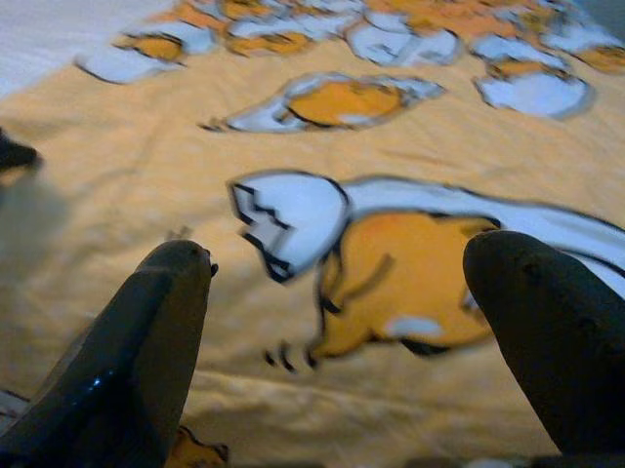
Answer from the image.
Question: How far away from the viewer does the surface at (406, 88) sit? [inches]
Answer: The camera is 19.3 in from the surface at (406, 88).

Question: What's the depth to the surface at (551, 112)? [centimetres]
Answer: The camera is 44.0 cm from the surface at (551, 112).

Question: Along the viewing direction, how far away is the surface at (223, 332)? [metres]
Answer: I'd estimate 0.311 m.

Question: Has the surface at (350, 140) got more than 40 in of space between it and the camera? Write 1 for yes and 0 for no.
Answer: 0

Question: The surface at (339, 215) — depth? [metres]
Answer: Around 0.322 m.

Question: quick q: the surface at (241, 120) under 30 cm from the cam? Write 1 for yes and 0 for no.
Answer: 0

